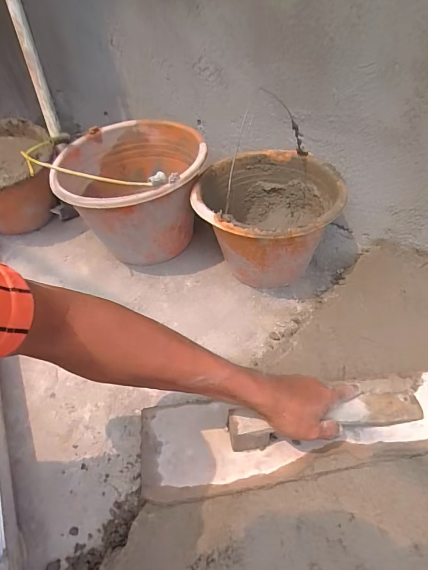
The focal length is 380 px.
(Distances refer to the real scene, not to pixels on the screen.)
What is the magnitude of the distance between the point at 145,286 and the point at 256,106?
400 millimetres

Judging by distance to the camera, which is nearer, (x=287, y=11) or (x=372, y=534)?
(x=372, y=534)

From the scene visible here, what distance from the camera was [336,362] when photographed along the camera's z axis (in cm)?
56.4

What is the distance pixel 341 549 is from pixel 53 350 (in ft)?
1.190

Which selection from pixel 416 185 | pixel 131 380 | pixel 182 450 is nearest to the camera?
pixel 131 380

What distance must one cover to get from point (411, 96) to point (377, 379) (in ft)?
1.346

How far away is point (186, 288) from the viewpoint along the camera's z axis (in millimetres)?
725

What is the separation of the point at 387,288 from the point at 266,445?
0.341 m

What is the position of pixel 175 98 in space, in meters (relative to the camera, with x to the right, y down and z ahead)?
(-0.086, -0.414, 0.851)

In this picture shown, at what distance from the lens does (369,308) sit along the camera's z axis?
2.041ft

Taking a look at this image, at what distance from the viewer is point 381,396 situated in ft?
1.650

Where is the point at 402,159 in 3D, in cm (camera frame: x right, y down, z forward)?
(30.6, -20.4, 62.5)

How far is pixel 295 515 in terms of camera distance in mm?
432

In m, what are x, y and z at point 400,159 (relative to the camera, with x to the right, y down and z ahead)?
(0.303, -0.205, 0.626)

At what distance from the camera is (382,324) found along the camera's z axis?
0.603 m

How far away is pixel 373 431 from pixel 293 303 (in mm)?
257

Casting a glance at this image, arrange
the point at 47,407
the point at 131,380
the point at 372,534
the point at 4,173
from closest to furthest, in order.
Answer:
the point at 131,380
the point at 372,534
the point at 47,407
the point at 4,173

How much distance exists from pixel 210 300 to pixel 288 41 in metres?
0.450

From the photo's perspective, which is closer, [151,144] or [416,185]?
[416,185]

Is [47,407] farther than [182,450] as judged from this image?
Yes

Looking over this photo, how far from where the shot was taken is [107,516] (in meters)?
0.469

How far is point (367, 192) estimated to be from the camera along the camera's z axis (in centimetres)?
70.0

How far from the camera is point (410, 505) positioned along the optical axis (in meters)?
0.431
